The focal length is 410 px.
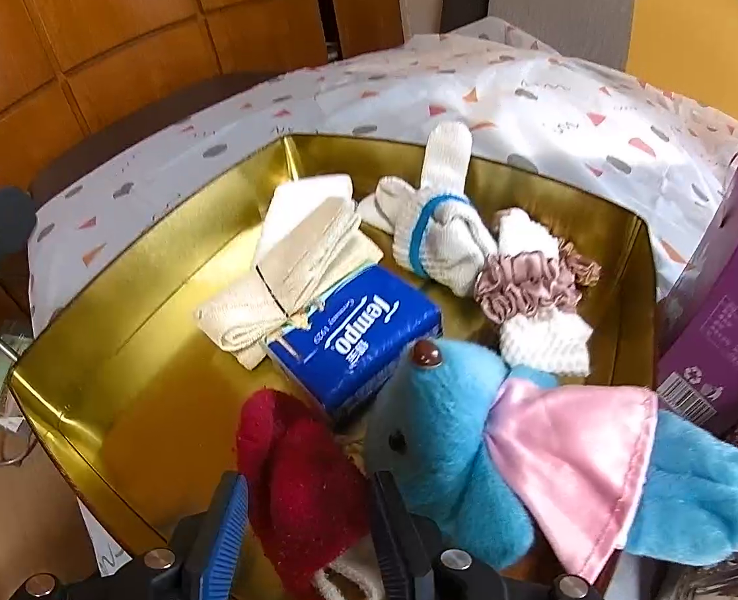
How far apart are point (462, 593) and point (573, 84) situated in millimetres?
603

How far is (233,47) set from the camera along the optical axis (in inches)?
36.50

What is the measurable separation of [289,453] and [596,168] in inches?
15.49

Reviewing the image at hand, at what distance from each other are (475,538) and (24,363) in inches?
9.17

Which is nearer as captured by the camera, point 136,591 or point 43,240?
point 136,591

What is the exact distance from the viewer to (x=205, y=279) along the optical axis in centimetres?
26.9

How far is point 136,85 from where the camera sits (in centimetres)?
78.5

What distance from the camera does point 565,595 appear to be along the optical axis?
0.059 meters

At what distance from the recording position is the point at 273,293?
211mm

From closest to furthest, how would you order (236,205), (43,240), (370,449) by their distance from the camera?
(370,449)
(236,205)
(43,240)

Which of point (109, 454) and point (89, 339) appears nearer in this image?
point (109, 454)

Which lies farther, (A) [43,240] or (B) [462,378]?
(A) [43,240]

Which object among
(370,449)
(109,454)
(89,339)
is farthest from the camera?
(89,339)

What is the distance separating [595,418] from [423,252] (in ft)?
0.446

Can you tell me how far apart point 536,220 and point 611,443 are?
7.60 inches

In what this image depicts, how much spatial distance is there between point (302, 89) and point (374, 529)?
0.647 meters

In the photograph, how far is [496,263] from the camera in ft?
0.625

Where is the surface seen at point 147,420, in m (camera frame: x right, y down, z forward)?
(-0.120, 0.063, 0.190)

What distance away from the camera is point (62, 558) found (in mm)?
568

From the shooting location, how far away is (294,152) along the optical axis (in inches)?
12.67

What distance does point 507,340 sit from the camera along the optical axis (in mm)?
175

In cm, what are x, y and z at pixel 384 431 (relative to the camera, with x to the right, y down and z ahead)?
(0.6, 4.4, 13.1)

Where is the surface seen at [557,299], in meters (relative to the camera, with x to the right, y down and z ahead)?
(0.088, -0.003, 0.176)
